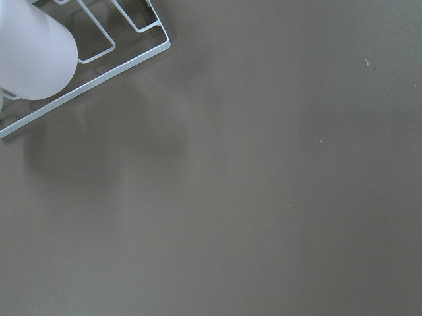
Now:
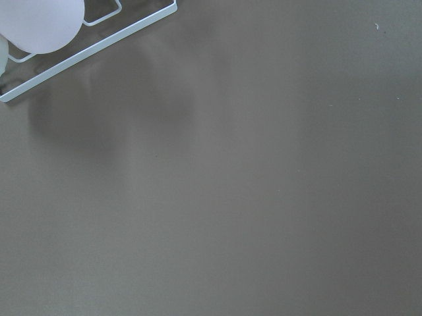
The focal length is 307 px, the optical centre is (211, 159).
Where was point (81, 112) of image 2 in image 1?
[76, 148]
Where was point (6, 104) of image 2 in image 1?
[2, 139]
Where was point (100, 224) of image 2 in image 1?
[95, 259]
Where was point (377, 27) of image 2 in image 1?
[367, 64]
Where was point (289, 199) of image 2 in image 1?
[281, 233]
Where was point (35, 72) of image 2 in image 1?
[30, 108]
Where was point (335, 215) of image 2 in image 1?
[327, 250]
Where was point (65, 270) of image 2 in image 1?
[60, 304]
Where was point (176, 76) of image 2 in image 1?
[169, 112]
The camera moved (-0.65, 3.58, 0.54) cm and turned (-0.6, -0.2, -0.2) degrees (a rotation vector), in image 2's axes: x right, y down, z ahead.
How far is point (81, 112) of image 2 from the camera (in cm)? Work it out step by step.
Same point in image 1: (76, 148)
Lens distortion: small
With the camera's turn undone = (76, 148) rotated by (0.6, 0.2, 0.2) degrees = (77, 144)
Shift in y = 144 − 112 = 32 px
Pixels from centre = 144 − 159 = -15 px
Depth = (focal length × move down − pixels from centre × move ahead) / shift = (307 × 3.58 − (-15) × 0.54) / 32 = (1099.06 − (-8.1)) / 32 = 1107.16 / 32 = 34.6 cm
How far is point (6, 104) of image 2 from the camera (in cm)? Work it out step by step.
Same point in image 1: (2, 139)
Lens distortion: small
With the camera's turn undone = (2, 139) rotated by (0.6, 0.2, 0.2) degrees = (3, 135)
Shift in y = 135 − 104 = 31 px
Pixels from centre = 135 − 159 = -24 px
Depth = (focal length × move down − pixels from centre × move ahead) / shift = (307 × 3.58 − (-24) × 0.54) / 31 = (1099.06 − (-12.96)) / 31 = 1112.02 / 31 = 35.9 cm
